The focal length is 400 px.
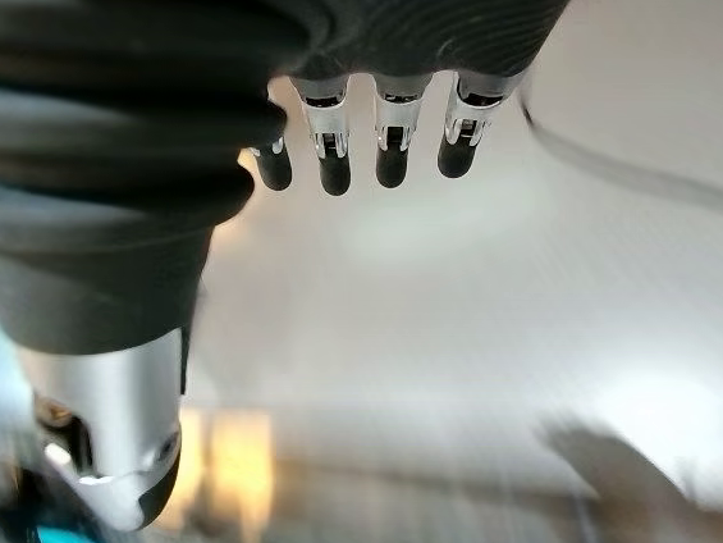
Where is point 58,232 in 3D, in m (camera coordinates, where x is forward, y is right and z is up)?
(0.059, -0.046, 0.006)

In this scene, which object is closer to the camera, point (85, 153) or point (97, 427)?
point (85, 153)

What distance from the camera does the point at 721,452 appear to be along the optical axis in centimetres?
17.2

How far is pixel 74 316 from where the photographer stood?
0.070 metres

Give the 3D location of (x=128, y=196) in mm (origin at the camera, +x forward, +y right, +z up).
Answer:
(61, -36, 12)

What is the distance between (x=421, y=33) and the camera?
0.071m

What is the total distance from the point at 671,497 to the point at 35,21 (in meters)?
0.248

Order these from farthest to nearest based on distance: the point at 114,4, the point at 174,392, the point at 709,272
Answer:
the point at 709,272, the point at 174,392, the point at 114,4

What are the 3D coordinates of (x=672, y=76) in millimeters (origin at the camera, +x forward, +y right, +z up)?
(215, 155, 97)

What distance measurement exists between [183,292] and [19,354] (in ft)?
0.119

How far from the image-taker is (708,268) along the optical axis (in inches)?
7.44

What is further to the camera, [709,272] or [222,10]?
[709,272]

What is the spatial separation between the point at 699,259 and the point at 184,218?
0.220 meters

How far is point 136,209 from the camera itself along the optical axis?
0.062m

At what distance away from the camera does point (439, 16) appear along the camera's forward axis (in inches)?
2.65

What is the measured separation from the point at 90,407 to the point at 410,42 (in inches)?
3.76

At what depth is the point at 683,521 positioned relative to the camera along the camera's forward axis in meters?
0.173

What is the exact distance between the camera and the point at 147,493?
0.340ft

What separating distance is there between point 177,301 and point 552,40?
272 millimetres

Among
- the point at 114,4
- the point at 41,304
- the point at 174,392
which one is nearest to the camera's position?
the point at 114,4

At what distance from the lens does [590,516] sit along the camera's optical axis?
192 mm

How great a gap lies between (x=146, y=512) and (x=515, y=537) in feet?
0.612

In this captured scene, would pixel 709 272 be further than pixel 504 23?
Yes
